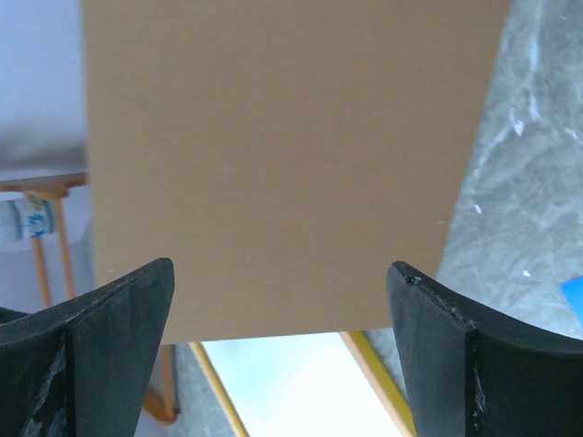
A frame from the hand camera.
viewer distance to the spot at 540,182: 31.4 cm.
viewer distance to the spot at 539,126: 30.7 cm.
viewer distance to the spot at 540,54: 29.7 cm.
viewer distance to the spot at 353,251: 35.3 cm.
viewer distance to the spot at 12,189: 62.4 cm.
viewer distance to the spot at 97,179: 26.9 cm.
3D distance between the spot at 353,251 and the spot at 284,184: 9.3 cm.
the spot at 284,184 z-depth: 31.1 cm.
